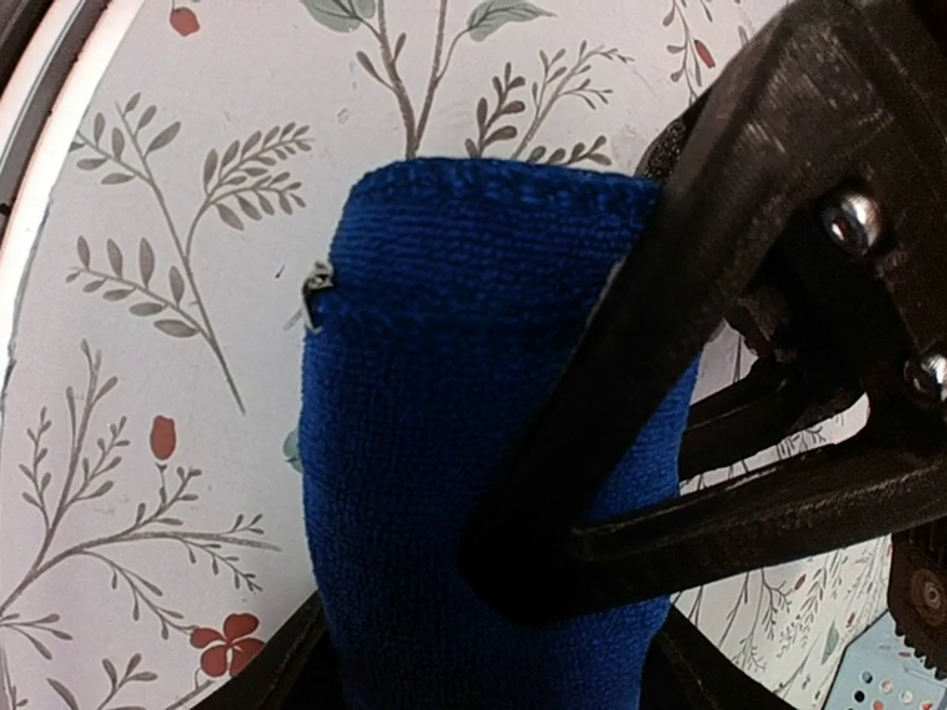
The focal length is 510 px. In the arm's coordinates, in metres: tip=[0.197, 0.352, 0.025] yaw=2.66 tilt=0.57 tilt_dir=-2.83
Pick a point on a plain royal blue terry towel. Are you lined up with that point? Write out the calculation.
Plain royal blue terry towel: at (471, 265)
Going straight down, the gripper lands at: (482, 609)
Offset right in the image ~ -0.015 m
Offset up in the image ~ 0.063 m
Image right, in the arm's axes = (cos(yaw), sin(yaw)) = (cos(2.66), sin(2.66)) = (-0.886, 0.463)
Image up, in the arm's axes = (-sin(yaw), cos(yaw)) = (-0.463, -0.886)
Move = offset right * image right + offset up * image up = -0.015 * (-0.886, 0.463) + 0.063 * (-0.463, -0.886) = (-0.016, -0.063) m
Goal = tip + move = (0.197, 0.352) + (-0.016, -0.063) = (0.181, 0.289) m
Length of the move = sqrt((-0.016)**2 + (-0.063)**2) = 0.065 m
Lined up (within 0.02 m)? 0.065 >= 0.02, so no
